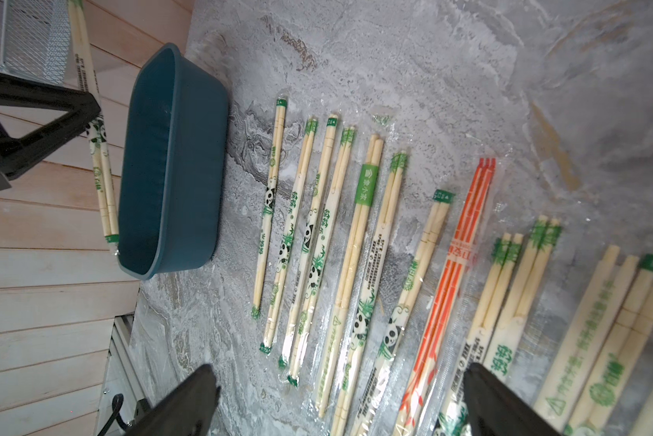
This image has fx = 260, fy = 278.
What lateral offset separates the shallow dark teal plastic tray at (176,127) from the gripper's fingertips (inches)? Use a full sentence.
Measured sideways from the fingers, the position of the shallow dark teal plastic tray at (176,127) is 6.6 inches to the left.
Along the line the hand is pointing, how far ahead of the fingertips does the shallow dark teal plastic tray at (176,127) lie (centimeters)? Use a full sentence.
Moving straight along its axis, the tool tip reaches the level of the shallow dark teal plastic tray at (176,127) after 21.0 centimeters.
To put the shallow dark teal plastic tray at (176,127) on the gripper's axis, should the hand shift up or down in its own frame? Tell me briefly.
Move the gripper up.
